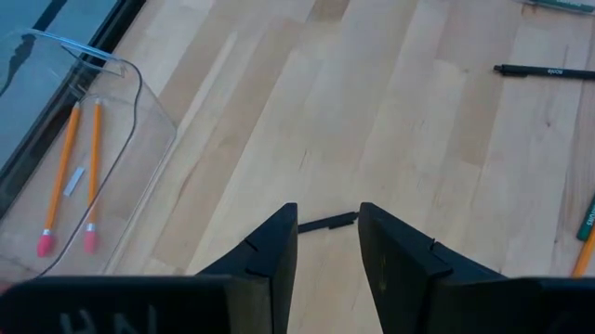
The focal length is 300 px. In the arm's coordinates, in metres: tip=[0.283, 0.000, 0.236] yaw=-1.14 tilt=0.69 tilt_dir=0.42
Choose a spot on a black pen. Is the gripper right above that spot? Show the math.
Black pen: at (509, 70)
Going straight down, the gripper lands at: (309, 259)
Gap right in the picture ~ 0.266 m
Gap up in the picture ~ 0.237 m
Picture right, in the arm's axes = (cos(yaw), sin(yaw)) = (cos(-1.14), sin(-1.14)) = (0.418, -0.909)
Picture up, in the arm's axes = (-sin(yaw), cos(yaw)) = (0.909, 0.418)
Move = gap right * picture right + gap up * picture up = 0.266 * (0.418, -0.909) + 0.237 * (0.909, 0.418) = (0.327, -0.143) m
Target = tip + move = (0.283, 0.000) + (0.327, -0.143) = (0.610, -0.143) m
Distance to move = sqrt(0.327**2 + (-0.143)**2) = 0.357 m
Lined up (within 0.02 m)? 0.357 >= 0.02, so no
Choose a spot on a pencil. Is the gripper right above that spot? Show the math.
Pencil: at (44, 245)
Going straight down, the gripper lands at: (309, 259)
Gap right in the picture ~ -0.310 m
Gap up in the picture ~ 0.016 m
Picture right, in the arm's axes = (cos(yaw), sin(yaw)) = (cos(-1.14), sin(-1.14)) = (0.418, -0.909)
Picture up, in the arm's axes = (-sin(yaw), cos(yaw)) = (0.909, 0.418)
Move = gap right * picture right + gap up * picture up = -0.310 * (0.418, -0.909) + 0.016 * (0.909, 0.418) = (-0.115, 0.288) m
Target = tip + move = (0.283, 0.000) + (-0.115, 0.288) = (0.168, 0.288) m
Distance to move = sqrt((-0.115)**2 + 0.288**2) = 0.310 m
Lined up (within 0.02 m)? 0.310 >= 0.02, so no
